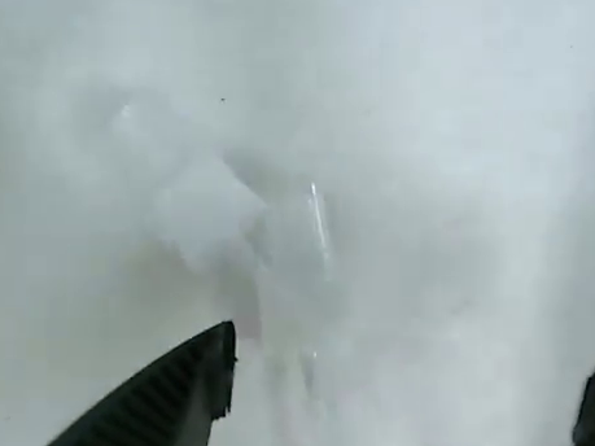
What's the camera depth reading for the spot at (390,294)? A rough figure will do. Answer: Close to 18cm.
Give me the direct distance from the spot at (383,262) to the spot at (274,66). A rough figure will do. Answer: Estimated: 7cm.
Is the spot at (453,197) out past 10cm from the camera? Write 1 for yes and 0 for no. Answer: 1
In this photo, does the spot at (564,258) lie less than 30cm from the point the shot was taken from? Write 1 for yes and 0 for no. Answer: 1
